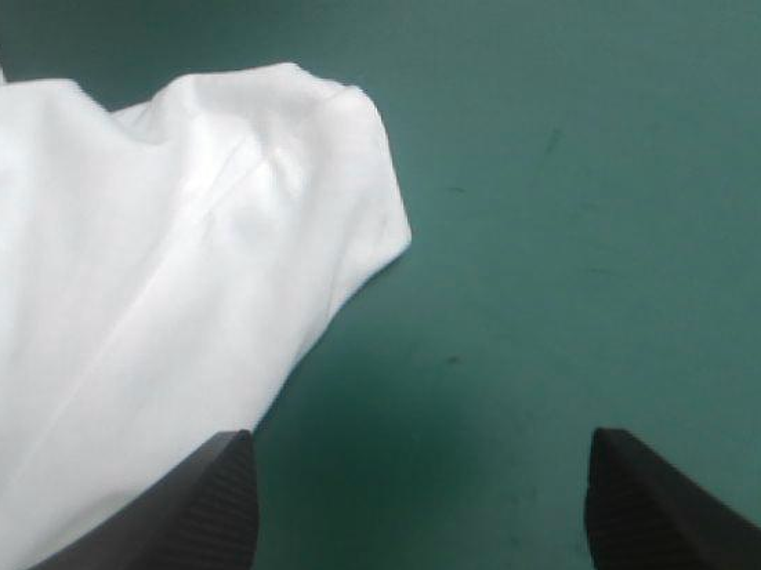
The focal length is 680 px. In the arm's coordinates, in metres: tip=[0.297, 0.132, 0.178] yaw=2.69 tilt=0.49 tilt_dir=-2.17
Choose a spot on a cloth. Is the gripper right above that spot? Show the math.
Cloth: pixel (170, 244)
Where the gripper would land: (390, 437)
Error right in the image ≈ -0.070 m
Error up in the image ≈ 0.059 m
Image right, in the arm's axes = (cos(yaw), sin(yaw)) = (cos(2.69), sin(2.69)) = (-0.900, 0.436)
Image up, in the arm's axes = (-sin(yaw), cos(yaw)) = (-0.436, -0.900)
Move = error right × image right + error up × image up = -0.070 × (-0.900, 0.436) + 0.059 × (-0.436, -0.900) = (0.037, -0.084) m
New position = tip + move = (0.297, 0.132) + (0.037, -0.084) = (0.334, 0.048) m
Distance to move = √(0.037² + (-0.084)²) = 0.092 m
Lined up (within 0.02 m)? 0.092 ≥ 0.02, so no
